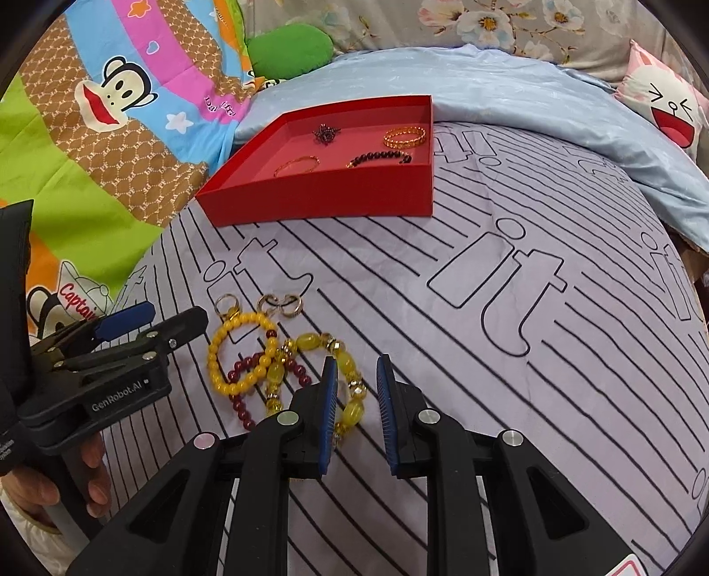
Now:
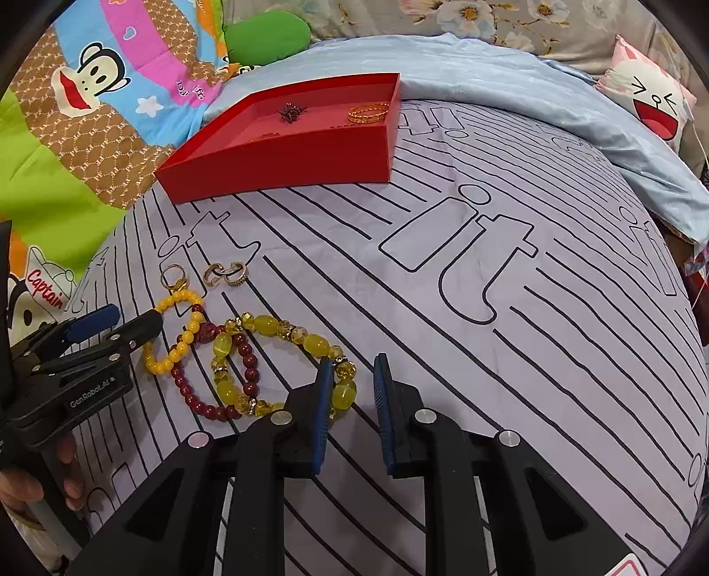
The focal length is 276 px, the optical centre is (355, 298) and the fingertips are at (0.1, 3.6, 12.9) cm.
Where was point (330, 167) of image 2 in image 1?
[375, 199]
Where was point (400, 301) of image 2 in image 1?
[447, 336]
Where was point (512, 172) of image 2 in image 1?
[543, 203]
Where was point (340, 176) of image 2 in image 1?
[385, 208]
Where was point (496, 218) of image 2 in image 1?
[530, 253]
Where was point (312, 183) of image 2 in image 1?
[358, 215]
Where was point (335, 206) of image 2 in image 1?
[382, 240]
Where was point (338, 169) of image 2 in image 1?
[384, 202]
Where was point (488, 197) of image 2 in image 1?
[523, 232]
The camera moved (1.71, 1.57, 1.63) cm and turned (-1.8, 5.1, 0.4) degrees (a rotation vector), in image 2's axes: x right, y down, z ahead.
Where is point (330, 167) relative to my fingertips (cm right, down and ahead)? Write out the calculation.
In image 1: (375, 199)
Lens distortion: too large to triangulate
Estimated depth ~ 19.5 cm
Right of the camera ~ -2.0 cm
Down from the camera ~ -10.1 cm
From the fingertips = (right, down, depth) - fingertips = (-2.0, -10.1, 19.5) - (0.1, 3.6, 12.9) = (-2.1, -13.7, 6.6) cm
Would the fingertips close on that exact spot? no
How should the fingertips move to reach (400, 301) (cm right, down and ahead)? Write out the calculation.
In image 1: (447, 336)
Lens distortion: small
Corrected for the turn = (447, 336) rotated by (1.8, -5.1, -0.4) degrees = (420, 326)
Disparity in y = 326 - 301 = 25 px
Pixels from centre = 326 - 298 = 28 px
Depth = (focal length * move down - pixels from centre * move ahead) / disparity = (276 * 1.57 - 28 * 1.63) / 25 = (433.32 - 45.64) / 25 = 387.68 / 25 = 15.5 cm
Right of the camera = (x - centre x) * depth / focal length = (400 - 355) * 15.5 / 276 = 2.5 cm
Down from the camera = (y - centre y) * depth / focal length = (301 - 298) * 15.5 / 276 = 0.2 cm
From the fingertips = (right, down, depth) - fingertips = (2.5, 0.2, 15.5) - (0.1, 3.6, 12.9) = (2.4, -3.4, 2.6) cm
Would the fingertips close on that exact spot? no
